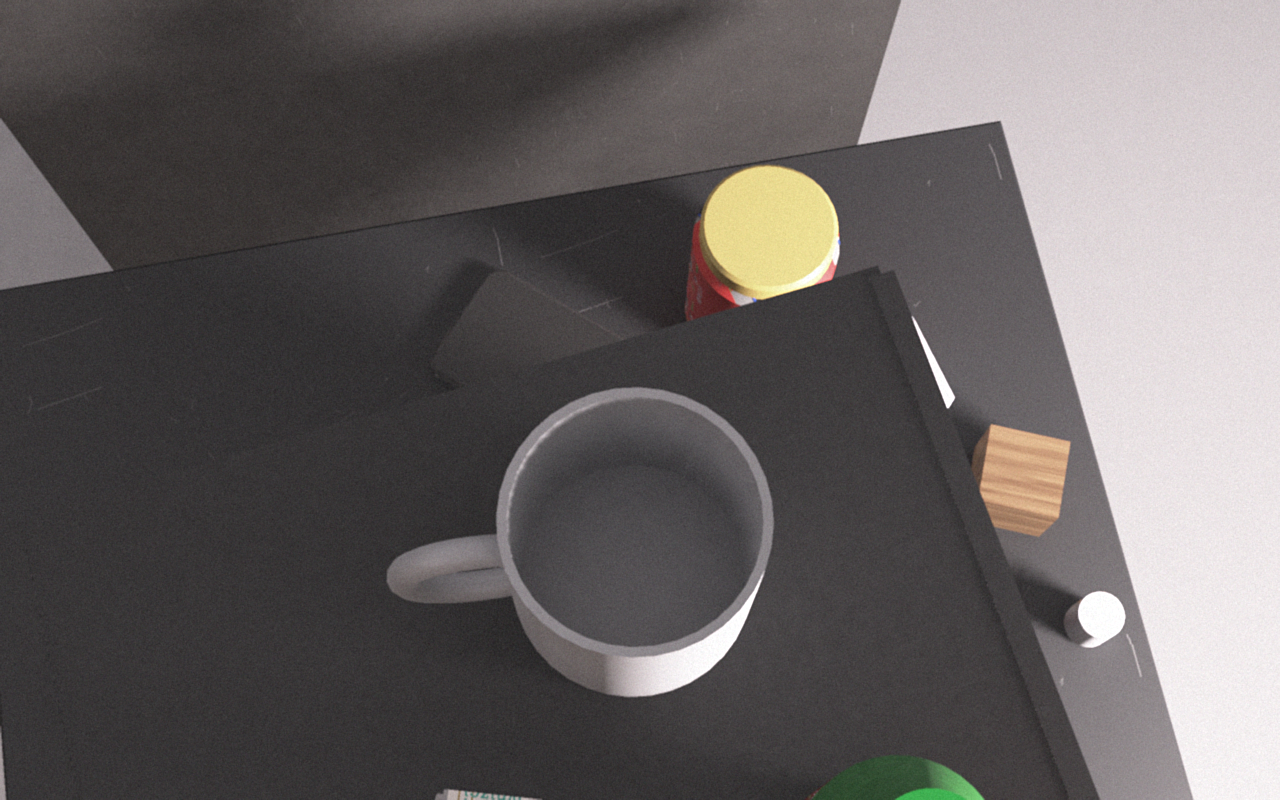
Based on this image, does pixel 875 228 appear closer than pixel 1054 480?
No

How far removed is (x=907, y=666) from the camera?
1.856ft

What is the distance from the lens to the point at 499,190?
1.371m

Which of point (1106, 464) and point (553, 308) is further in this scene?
point (1106, 464)

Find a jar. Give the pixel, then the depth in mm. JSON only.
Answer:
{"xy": [760, 239], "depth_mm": 837}

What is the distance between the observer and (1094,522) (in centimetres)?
91.9

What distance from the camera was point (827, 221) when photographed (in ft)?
2.758

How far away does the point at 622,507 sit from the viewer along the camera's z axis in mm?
577

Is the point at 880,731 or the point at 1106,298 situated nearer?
the point at 880,731

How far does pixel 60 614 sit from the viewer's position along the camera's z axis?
22.31 inches

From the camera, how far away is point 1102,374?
1883mm

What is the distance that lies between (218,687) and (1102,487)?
53.7 cm

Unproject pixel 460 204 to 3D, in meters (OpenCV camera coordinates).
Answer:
(-0.146, -0.159, 1.382)

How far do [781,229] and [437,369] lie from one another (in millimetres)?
214

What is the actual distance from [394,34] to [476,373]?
30.1 centimetres

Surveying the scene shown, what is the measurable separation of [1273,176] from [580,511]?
1.603m

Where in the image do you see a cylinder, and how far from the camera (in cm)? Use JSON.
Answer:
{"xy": [1094, 619], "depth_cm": 87.3}

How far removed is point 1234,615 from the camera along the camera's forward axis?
1802 millimetres

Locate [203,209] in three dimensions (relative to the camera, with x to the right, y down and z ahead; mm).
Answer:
(-335, -146, 1303)
